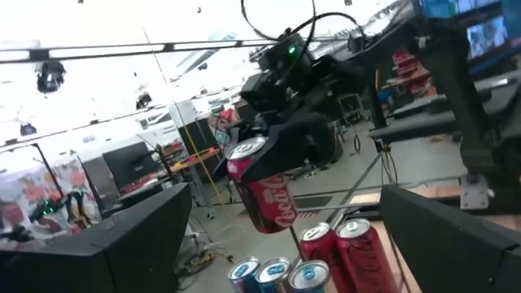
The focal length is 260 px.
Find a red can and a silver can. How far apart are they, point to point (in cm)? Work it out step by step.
Red can: pixel (269, 203), depth ≈ 33.3 cm
Silver can: pixel (310, 280), depth ≈ 31.6 cm
Difference in the image plane ≈ 10.3 cm
Depth difference = 33.3 - 31.6 = 1.7 cm
Total distance = √(difference in the image plane² + depth difference²) = √(10.3² + 1.7²) = 10.4 cm
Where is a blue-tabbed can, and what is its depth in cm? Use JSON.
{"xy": [245, 269], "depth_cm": 39.7}
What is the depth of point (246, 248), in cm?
281.9
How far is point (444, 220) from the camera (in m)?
0.073
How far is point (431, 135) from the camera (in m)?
0.950
